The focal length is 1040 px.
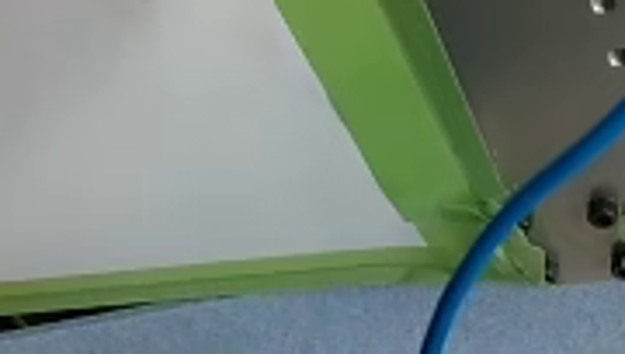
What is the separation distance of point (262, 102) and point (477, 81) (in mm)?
75

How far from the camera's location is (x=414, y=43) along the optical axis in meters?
0.314

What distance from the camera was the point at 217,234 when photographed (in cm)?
42.6

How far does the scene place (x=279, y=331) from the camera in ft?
1.552

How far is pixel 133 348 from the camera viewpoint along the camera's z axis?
0.498 m

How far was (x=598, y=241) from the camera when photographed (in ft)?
1.198

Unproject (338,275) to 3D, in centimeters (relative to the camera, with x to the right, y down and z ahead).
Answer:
(1.1, 4.1, 43.2)

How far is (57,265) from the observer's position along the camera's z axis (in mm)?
475

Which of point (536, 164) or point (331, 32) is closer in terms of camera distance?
point (331, 32)

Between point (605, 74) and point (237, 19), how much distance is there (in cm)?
11.1

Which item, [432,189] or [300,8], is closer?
[300,8]

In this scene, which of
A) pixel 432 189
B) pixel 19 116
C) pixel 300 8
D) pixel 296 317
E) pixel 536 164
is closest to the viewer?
pixel 300 8

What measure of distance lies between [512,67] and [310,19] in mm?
61

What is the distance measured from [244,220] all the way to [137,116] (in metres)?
0.063

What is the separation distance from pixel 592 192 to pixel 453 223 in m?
0.056

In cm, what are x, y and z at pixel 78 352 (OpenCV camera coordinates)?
(-11.1, 8.4, 50.7)

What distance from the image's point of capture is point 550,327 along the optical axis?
44.5 cm

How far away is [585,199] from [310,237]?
0.114m

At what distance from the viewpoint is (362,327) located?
46.3 centimetres

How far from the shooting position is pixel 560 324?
443 mm

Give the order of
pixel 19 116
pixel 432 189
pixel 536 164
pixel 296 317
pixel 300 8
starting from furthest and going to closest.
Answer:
pixel 296 317, pixel 19 116, pixel 432 189, pixel 536 164, pixel 300 8

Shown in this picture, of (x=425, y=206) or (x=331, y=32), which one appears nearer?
(x=331, y=32)

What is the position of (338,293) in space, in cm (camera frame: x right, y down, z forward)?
(1.1, 5.0, 45.2)
